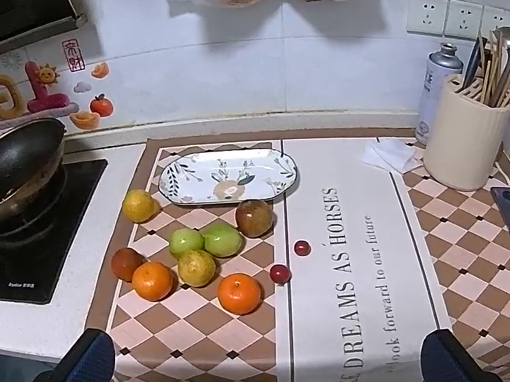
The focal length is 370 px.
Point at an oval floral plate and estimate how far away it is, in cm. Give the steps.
Position in the image: (238, 174)
Opposite edges: (159, 181), (296, 172)
Apparent size = √((296 - 159)² + (181 - 172)²) = 137 px
Real size ≈ 28.3 cm
Depth = focal length × real size / apparent size = 370 × 28.3 / 137 = 76.4 cm
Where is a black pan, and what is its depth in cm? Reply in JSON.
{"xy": [1, 179], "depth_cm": 72.2}
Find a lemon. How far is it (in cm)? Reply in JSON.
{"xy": [141, 206], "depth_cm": 67.6}
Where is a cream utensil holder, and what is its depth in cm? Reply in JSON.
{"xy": [467, 131], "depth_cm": 61.3}
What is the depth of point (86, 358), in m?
0.09
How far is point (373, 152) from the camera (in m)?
0.79
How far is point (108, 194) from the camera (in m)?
0.77
